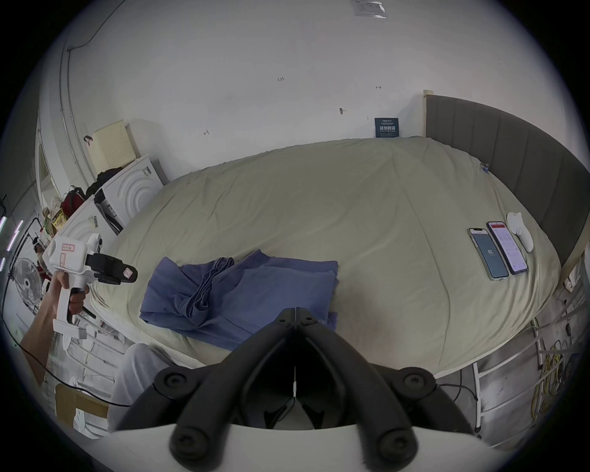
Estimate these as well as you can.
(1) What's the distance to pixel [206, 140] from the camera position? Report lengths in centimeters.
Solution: 110.6
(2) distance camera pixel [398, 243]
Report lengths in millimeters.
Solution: 311
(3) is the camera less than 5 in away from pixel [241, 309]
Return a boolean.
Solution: False
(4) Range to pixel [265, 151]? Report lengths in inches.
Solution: 45.4
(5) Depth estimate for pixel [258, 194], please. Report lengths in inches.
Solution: 22.3
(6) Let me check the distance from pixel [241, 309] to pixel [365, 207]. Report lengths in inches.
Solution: 14.0
